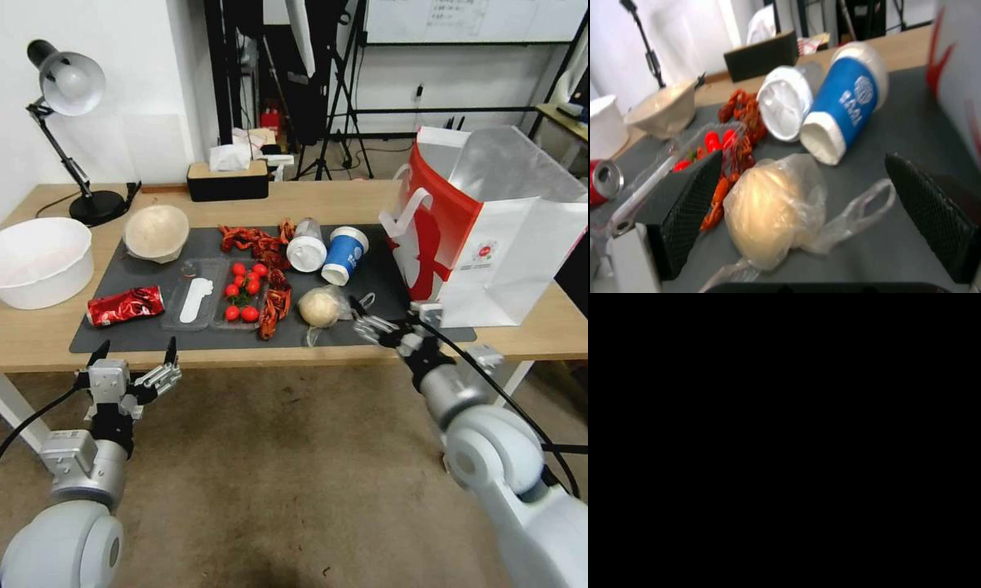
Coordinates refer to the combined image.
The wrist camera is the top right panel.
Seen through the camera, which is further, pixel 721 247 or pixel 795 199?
pixel 721 247

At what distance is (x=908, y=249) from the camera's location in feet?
0.53

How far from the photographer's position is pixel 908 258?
157 mm

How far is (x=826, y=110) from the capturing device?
0.24 meters

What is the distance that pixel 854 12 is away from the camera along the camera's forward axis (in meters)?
2.28

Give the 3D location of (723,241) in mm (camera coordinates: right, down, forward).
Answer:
(-71, 80, 221)

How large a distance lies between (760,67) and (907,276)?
0.58m

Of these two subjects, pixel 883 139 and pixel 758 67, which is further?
pixel 758 67

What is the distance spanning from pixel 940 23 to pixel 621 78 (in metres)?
1.28

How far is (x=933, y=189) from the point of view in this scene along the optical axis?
0.272 feet

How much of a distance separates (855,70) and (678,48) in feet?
2.67

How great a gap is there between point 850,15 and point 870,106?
2427 mm

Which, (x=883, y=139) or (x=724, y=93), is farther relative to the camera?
(x=724, y=93)

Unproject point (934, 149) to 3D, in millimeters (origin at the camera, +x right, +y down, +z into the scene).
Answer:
(172, 2, 226)

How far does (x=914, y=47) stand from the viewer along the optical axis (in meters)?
0.46

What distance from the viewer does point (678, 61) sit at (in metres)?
0.85

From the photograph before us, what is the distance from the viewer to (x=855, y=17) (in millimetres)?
2288
